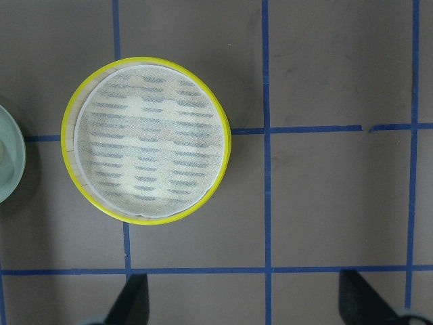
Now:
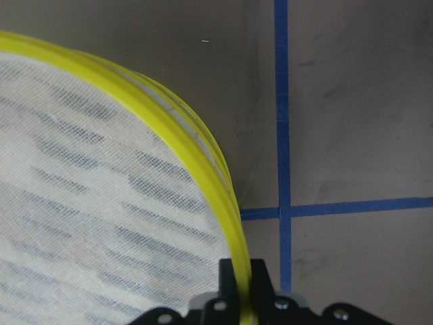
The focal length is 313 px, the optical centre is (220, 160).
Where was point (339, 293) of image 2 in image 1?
[297, 178]
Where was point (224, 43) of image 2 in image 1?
[238, 45]
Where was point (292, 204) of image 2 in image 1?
[271, 126]
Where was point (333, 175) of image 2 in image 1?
[292, 112]
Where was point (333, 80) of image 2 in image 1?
[290, 63]
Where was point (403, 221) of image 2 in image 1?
[330, 138]
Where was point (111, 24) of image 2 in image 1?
[187, 36]
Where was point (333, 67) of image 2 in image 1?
[291, 57]
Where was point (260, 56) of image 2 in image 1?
[255, 52]
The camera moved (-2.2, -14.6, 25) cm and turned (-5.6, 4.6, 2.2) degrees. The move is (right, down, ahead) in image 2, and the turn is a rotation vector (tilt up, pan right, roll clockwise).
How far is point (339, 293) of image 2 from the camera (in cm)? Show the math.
Match in image 1: (297, 178)
Lens distortion: small
Without the rotation = (297, 178) rotated by (5.6, -4.6, -2.2) degrees = (271, 145)
Shift in y = 145 - 293 = -148 px
Pixels from centre = 145 - 160 = -15 px
Depth = (focal length · move down - pixels from centre · move ahead) / shift = (313 · (-14.6) - (-15) · 25) / (-148) = (-4569.8 - (-375)) / (-148) = -4194.8 / (-148) = 28.3 cm
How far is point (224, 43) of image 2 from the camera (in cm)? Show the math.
Match in image 1: (238, 45)
Lens distortion: small
Without the rotation = (238, 45) rotated by (5.6, -4.6, -2.2) degrees = (208, 9)
Shift in y = 9 - 43 = -34 px
Pixels from centre = 9 - 160 = -151 px
Depth = (focal length · move down - pixels from centre · move ahead) / shift = (313 · (-14.6) - (-151) · 25) / (-34) = (-4569.8 - (-3775)) / (-34) = -794.8 / (-34) = 23.4 cm
